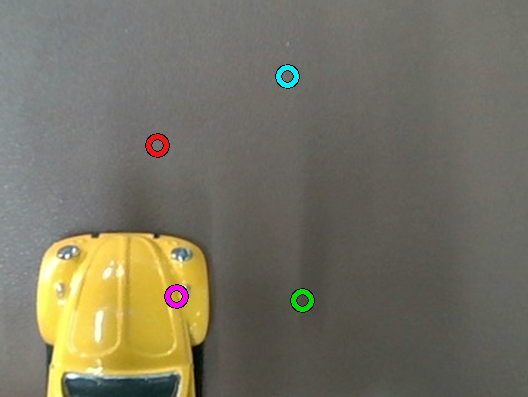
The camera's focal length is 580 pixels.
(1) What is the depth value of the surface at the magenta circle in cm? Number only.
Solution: 15.4
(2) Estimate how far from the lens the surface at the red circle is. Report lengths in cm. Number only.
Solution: 16.9
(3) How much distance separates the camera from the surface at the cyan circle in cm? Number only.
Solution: 17.7
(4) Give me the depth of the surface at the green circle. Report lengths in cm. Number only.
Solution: 17.9
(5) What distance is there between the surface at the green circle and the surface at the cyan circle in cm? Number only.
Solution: 6.8
